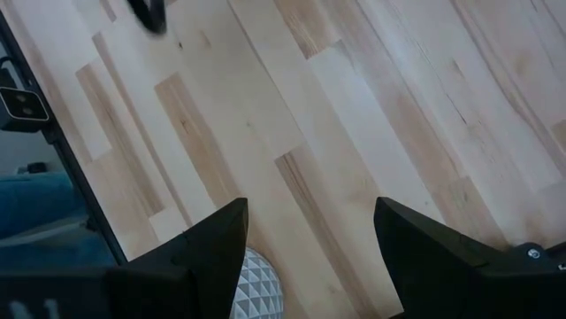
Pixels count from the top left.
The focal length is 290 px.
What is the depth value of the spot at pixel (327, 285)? 325 millimetres
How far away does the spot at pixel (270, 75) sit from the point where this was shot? 328 millimetres
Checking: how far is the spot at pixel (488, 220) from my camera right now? 295 millimetres
